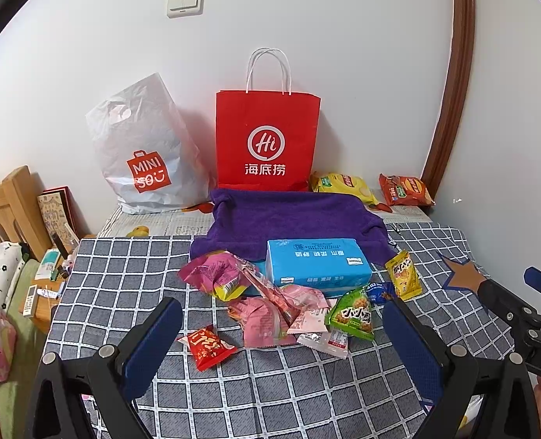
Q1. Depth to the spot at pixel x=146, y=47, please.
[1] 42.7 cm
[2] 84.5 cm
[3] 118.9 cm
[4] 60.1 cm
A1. [1] 42.7 cm

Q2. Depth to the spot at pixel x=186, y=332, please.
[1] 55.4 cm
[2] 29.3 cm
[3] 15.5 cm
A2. [2] 29.3 cm

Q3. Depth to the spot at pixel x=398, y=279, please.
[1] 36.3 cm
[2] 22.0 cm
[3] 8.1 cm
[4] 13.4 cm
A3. [1] 36.3 cm

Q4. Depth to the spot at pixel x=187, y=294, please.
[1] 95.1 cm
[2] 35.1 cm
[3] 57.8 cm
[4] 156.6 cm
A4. [2] 35.1 cm

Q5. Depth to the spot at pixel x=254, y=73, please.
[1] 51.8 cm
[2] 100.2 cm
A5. [1] 51.8 cm

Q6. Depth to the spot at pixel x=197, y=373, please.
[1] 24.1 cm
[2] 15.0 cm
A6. [1] 24.1 cm

